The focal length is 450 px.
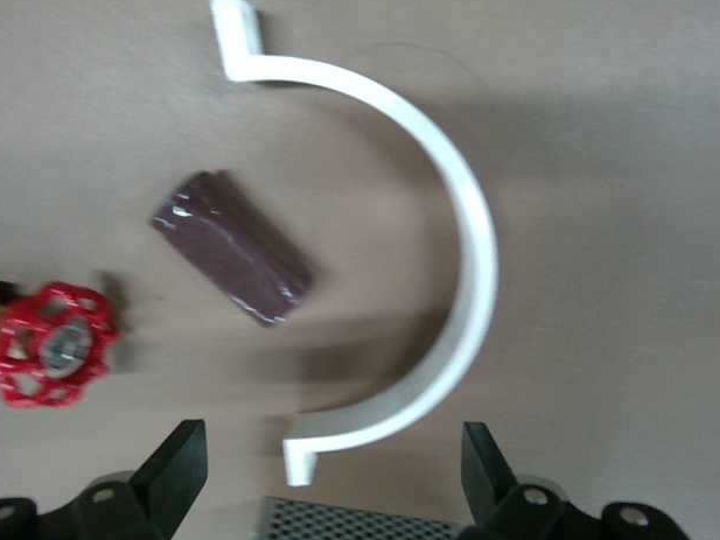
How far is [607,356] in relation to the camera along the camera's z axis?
209 mm

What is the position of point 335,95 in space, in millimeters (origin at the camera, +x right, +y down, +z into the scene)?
(-9, -67, 175)

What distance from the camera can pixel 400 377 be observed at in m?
0.21

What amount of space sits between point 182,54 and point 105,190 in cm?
6.4

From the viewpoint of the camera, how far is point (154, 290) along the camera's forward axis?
0.20 m

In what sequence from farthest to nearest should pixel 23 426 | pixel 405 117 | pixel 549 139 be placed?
pixel 23 426 → pixel 549 139 → pixel 405 117

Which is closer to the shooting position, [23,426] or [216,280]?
[216,280]

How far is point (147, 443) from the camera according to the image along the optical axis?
229 mm

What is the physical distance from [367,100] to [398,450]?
0.551 feet

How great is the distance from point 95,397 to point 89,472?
0.05 meters

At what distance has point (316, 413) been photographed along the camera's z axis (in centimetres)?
22.1

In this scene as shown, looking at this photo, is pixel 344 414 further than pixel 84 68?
Yes

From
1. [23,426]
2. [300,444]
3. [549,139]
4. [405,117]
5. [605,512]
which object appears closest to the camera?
[605,512]

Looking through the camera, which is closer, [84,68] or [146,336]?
[84,68]

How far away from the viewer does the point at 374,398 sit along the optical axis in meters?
0.22

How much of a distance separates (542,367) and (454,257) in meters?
0.07

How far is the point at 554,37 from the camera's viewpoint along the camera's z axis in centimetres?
16.7

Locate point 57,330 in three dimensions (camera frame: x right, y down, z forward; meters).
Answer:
(-0.117, 0.023, 0.173)

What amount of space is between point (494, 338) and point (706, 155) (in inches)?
4.44

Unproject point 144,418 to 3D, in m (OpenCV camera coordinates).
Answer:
(-0.108, 0.074, 0.224)

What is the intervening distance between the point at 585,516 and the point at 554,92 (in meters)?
0.14

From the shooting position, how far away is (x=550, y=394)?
0.22m

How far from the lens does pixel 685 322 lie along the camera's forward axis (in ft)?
0.67
